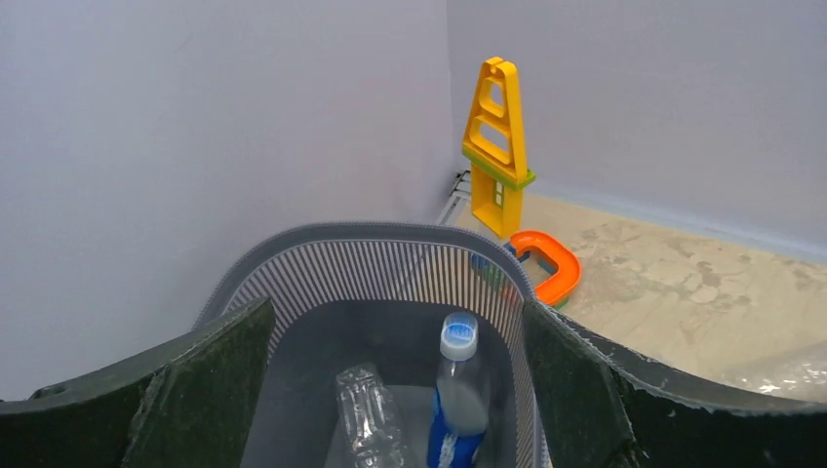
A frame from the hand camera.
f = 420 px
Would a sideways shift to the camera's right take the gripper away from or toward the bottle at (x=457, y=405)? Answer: toward
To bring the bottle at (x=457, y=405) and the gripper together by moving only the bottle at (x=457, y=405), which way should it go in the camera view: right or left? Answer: left
